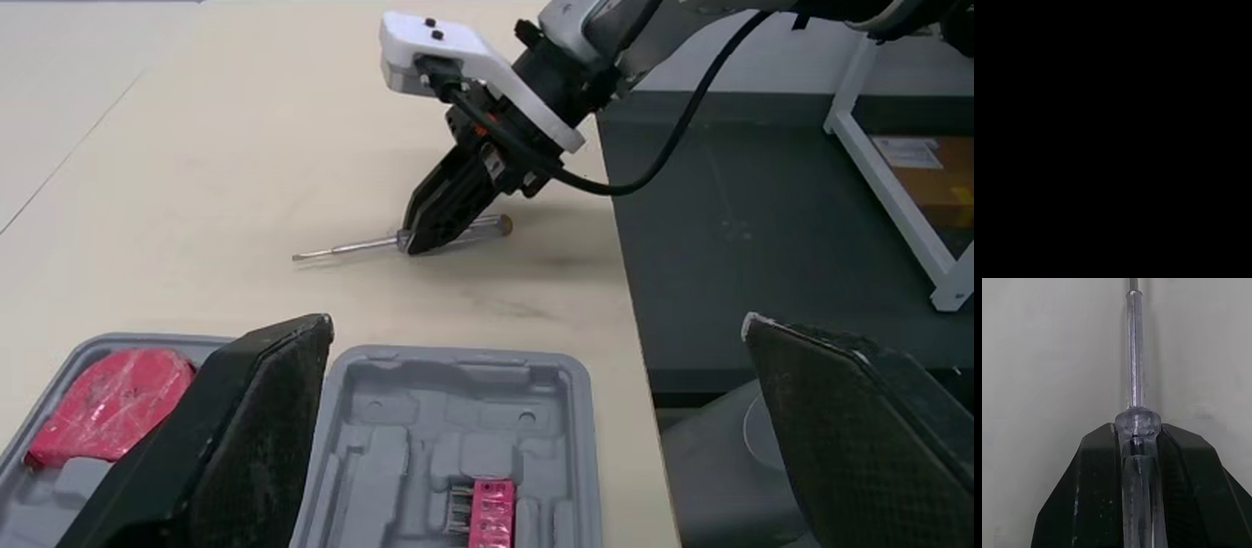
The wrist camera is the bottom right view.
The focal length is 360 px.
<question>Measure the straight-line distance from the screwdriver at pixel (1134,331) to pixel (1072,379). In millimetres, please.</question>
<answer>roughly 25 millimetres</answer>
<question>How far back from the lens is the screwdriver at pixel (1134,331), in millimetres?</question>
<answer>roughly 114 millimetres</answer>
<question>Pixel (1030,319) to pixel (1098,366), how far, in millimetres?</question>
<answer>roughly 30 millimetres</answer>
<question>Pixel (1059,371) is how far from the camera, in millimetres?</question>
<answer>roughly 113 millimetres</answer>
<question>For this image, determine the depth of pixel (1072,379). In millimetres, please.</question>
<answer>roughly 112 millimetres</answer>
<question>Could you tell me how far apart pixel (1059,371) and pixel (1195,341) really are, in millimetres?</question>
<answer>roughly 44 millimetres</answer>
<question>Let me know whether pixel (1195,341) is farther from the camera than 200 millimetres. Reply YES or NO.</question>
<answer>NO</answer>
